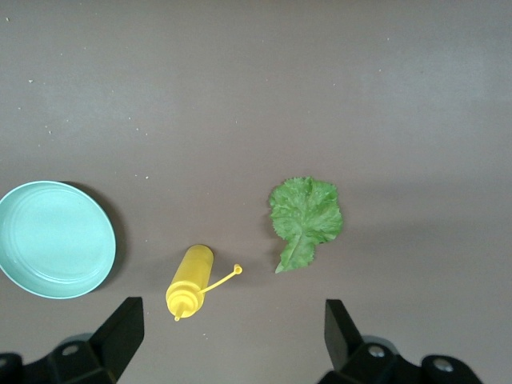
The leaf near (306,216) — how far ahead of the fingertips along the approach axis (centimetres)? about 33.5cm
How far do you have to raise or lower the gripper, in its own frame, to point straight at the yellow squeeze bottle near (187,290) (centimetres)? 8.4cm down
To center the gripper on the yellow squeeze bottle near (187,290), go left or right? left
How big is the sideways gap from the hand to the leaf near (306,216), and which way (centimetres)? 9.2cm to the right
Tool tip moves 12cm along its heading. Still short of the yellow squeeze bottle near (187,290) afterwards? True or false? true
